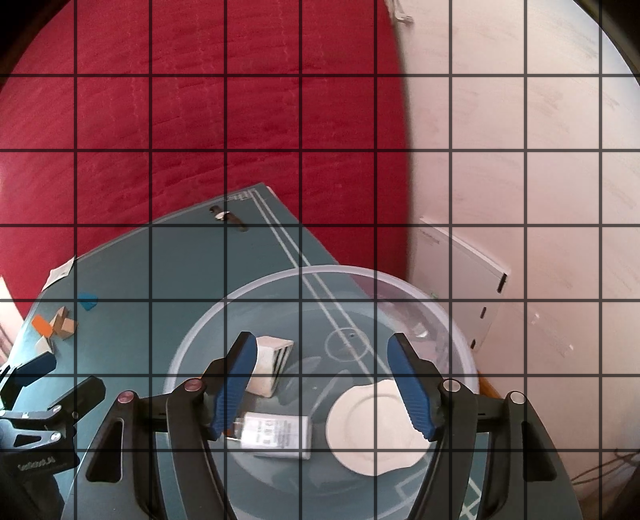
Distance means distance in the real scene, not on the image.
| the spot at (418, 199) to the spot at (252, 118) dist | 62.4 cm |
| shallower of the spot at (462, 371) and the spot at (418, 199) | the spot at (462, 371) |
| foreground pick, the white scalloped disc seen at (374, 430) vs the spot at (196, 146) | the white scalloped disc seen at (374, 430) |
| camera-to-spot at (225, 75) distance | 44.6 cm |
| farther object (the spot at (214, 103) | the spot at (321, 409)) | the spot at (214, 103) |
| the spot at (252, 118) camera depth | 53.6 cm |
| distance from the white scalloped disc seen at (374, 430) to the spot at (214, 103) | 69.9 cm |
